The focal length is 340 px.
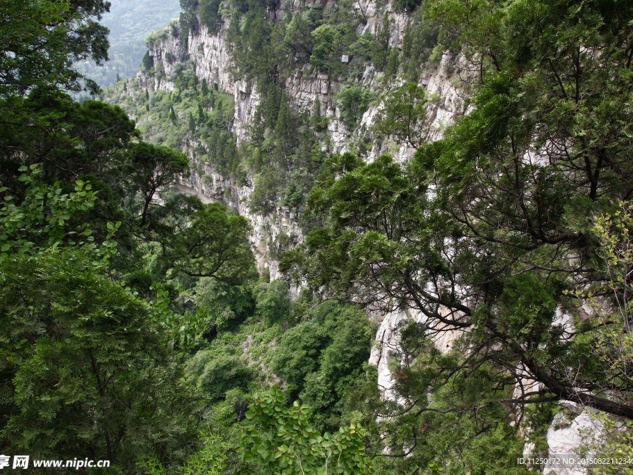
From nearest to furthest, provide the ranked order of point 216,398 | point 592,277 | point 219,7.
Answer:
point 592,277, point 216,398, point 219,7

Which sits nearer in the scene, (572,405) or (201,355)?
(572,405)

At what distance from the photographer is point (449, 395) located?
464 cm

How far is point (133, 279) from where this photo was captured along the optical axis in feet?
20.0

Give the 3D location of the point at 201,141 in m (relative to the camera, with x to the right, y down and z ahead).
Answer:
(-15.81, -13.23, 46.48)

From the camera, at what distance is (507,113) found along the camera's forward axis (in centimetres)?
351

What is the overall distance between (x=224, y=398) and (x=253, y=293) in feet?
33.2

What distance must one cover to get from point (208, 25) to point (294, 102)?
88.0 ft

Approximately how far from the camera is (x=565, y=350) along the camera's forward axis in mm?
3393

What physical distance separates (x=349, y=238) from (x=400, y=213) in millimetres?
754

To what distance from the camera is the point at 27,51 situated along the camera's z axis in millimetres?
4432

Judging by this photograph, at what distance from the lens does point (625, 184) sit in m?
3.45

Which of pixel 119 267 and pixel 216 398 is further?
pixel 216 398

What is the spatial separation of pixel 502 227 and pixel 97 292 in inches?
170

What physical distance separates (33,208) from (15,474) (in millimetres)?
2171

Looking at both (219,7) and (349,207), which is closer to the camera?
(349,207)

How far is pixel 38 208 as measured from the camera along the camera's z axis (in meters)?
3.17

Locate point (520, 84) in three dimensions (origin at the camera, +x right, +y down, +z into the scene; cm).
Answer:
(220, -165, 361)

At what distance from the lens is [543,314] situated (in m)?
3.19

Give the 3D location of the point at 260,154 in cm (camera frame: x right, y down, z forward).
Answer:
(-564, -840, 3416)

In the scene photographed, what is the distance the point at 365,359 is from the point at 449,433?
41.5 feet

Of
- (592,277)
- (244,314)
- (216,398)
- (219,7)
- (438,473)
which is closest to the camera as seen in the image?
(438,473)

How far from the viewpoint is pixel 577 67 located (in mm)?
3517
